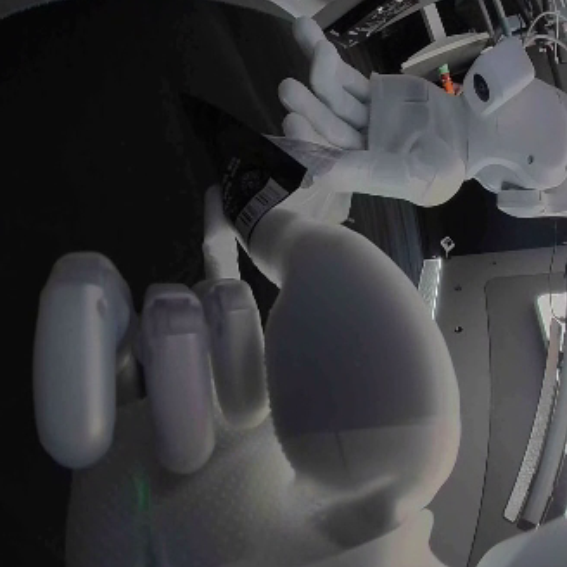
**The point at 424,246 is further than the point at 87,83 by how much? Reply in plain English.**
The point at 424,246 is farther by 237.8 centimetres.

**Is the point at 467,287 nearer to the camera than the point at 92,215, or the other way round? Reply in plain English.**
the point at 92,215

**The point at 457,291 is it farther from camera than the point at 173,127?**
Yes

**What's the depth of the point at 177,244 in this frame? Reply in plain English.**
49.9 centimetres.

